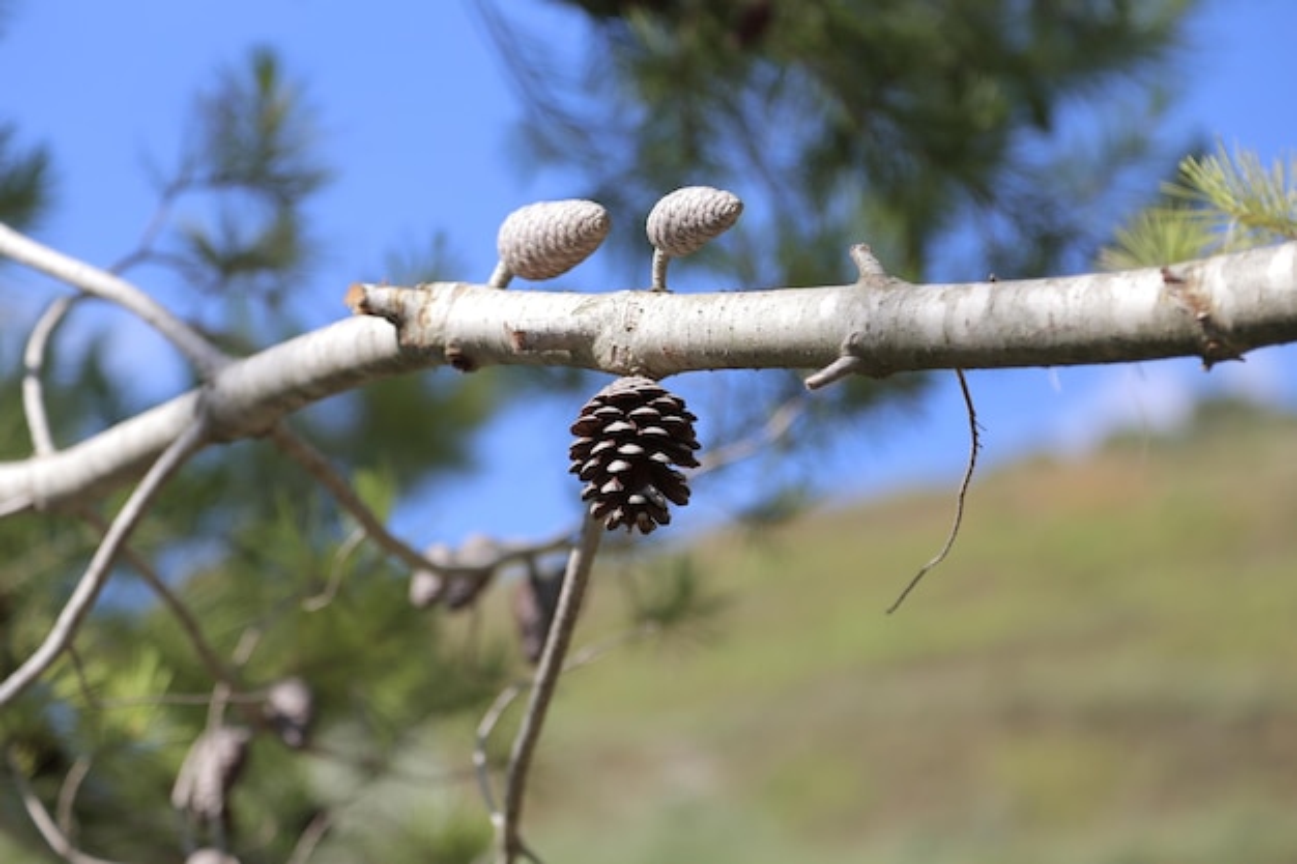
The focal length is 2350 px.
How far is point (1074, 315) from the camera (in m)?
0.727
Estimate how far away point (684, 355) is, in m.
0.811
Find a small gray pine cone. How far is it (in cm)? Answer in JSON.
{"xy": [635, 452], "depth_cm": 80.6}
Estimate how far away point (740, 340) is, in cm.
79.2
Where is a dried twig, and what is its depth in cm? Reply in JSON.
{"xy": [958, 500], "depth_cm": 81.8}
